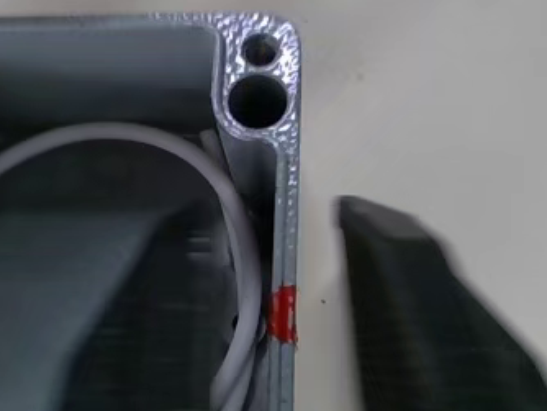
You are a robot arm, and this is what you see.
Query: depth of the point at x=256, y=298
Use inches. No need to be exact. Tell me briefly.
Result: The point at x=256, y=298 appears at a camera distance of 4 in.
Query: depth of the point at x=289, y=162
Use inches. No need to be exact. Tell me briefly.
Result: The point at x=289, y=162 appears at a camera distance of 3 in.
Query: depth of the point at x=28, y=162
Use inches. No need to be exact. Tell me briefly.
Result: The point at x=28, y=162 appears at a camera distance of 4 in.
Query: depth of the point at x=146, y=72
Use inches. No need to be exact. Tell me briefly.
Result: The point at x=146, y=72 appears at a camera distance of 4 in.
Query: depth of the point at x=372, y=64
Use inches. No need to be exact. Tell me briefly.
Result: The point at x=372, y=64 appears at a camera distance of 5 in.
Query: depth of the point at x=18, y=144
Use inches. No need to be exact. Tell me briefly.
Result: The point at x=18, y=144 appears at a camera distance of 4 in.
